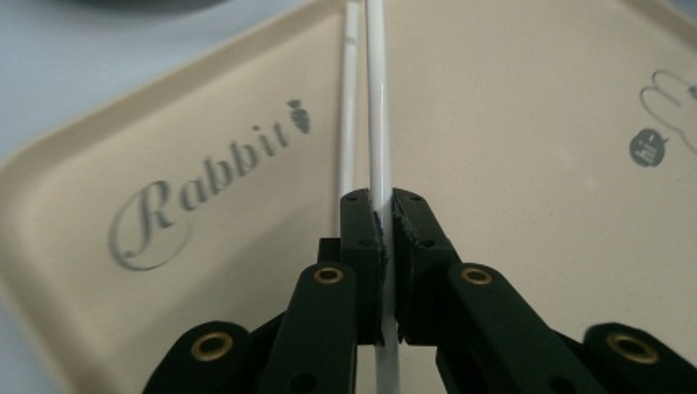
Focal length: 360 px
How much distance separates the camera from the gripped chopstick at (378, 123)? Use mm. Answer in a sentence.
The gripped chopstick at (378, 123) is at a depth of 107 mm.

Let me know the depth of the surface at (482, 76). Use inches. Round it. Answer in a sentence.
The surface at (482, 76) has a depth from the camera of 8 in.

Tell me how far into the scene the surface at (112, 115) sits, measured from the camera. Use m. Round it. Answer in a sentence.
The z-distance from the camera to the surface at (112, 115) is 0.15 m.

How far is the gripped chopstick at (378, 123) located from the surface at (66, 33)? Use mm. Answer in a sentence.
The 3D distance between the gripped chopstick at (378, 123) and the surface at (66, 33) comes to 178 mm.

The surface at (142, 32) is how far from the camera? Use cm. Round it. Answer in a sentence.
The surface at (142, 32) appears at a camera distance of 19 cm.

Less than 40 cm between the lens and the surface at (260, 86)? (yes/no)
yes

